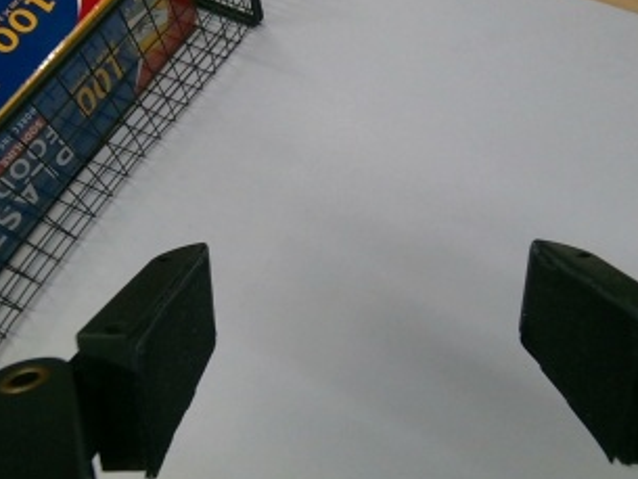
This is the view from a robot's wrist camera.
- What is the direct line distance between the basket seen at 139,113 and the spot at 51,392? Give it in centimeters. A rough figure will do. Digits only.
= 23
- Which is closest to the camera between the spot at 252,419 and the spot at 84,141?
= spot at 252,419
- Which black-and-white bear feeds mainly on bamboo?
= The giant panda
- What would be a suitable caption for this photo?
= A robot gripper's open black fingers hover over a white surface beside a wire basket.
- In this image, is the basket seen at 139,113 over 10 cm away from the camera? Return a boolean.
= True
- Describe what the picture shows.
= Two dark gripper fingers are spread over a mostly bare white surface, with a black wire mesh basket holding colourful printed packaging at the upper left.
